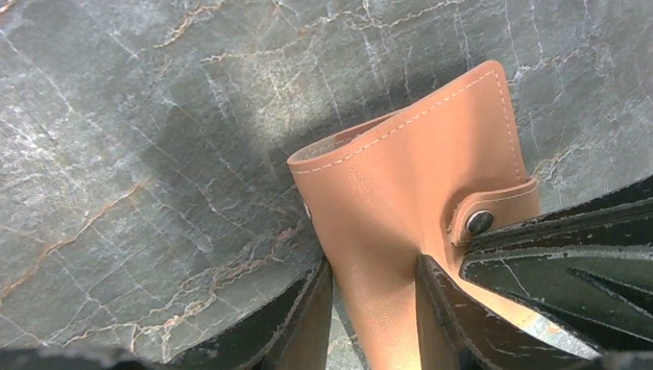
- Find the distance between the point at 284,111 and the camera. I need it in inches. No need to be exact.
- ~5 inches
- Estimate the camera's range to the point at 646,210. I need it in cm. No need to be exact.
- ~11 centimeters
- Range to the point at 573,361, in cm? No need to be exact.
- ~6 centimeters
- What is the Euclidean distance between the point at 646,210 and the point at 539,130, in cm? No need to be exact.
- ~7 centimeters
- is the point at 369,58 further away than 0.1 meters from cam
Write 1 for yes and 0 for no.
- 1
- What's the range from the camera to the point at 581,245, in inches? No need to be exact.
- ~5 inches
